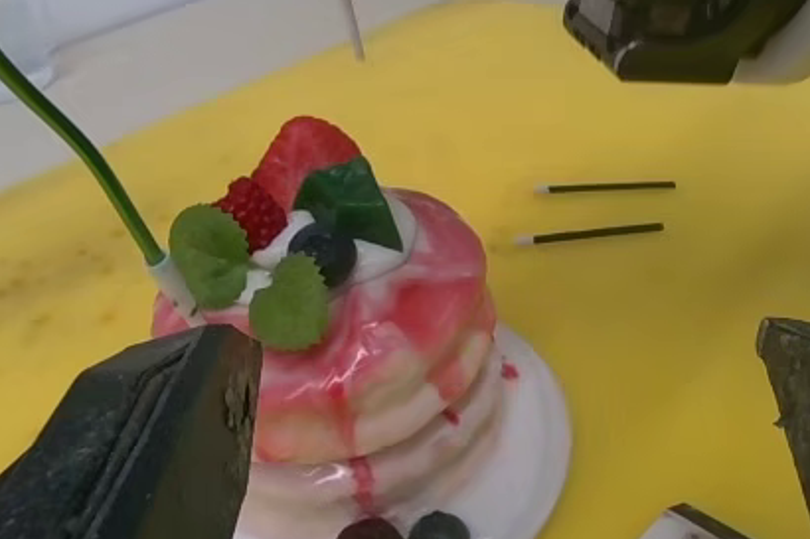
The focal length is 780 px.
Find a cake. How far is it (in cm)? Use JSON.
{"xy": [384, 385], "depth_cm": 17.2}
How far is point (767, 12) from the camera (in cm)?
16.1
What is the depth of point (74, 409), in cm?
7.2
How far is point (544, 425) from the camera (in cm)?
22.0
